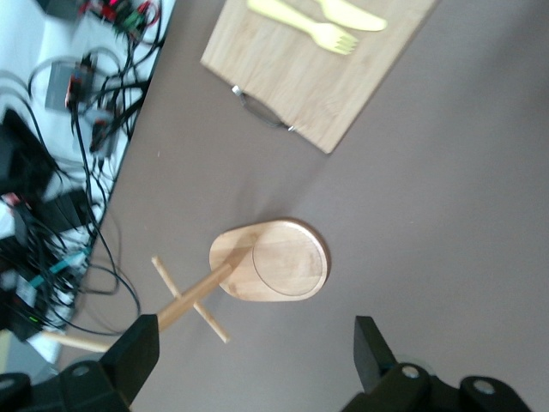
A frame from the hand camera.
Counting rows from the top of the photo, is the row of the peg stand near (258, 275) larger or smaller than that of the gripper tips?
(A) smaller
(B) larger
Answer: (A)
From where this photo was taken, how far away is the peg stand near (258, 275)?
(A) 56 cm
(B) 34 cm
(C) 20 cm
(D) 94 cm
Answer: (A)
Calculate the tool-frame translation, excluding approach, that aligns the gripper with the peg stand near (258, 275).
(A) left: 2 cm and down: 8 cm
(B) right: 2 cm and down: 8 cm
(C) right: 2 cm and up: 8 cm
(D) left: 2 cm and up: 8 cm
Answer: (A)
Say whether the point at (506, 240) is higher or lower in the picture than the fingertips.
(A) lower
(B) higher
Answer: (B)
